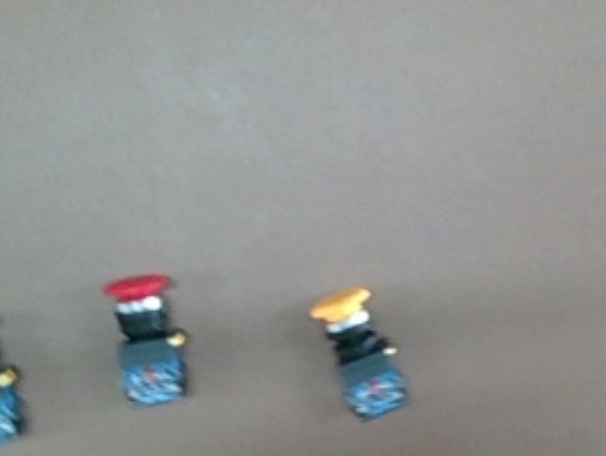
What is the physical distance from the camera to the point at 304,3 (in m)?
0.57

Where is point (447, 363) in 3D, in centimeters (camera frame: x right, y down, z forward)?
(9.8, 9.2, 58.5)

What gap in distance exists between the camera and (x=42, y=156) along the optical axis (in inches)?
22.74

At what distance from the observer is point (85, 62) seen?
0.57m

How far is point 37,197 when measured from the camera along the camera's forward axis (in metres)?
0.58

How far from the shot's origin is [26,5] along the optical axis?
0.57m

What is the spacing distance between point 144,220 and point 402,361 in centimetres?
19.0

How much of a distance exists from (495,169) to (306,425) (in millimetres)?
212

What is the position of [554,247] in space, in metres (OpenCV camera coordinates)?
(0.170, 0.013, 0.582)

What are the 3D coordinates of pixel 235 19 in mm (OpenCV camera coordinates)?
(-40, -130, 574)

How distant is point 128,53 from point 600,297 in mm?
346

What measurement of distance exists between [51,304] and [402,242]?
0.23 metres

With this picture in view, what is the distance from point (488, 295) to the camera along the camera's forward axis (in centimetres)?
58.3

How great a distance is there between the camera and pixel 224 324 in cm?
58.3

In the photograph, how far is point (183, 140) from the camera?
0.58 metres

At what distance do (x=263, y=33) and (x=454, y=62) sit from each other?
0.12 m

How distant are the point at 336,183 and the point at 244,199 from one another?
59 millimetres

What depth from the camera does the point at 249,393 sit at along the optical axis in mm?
585
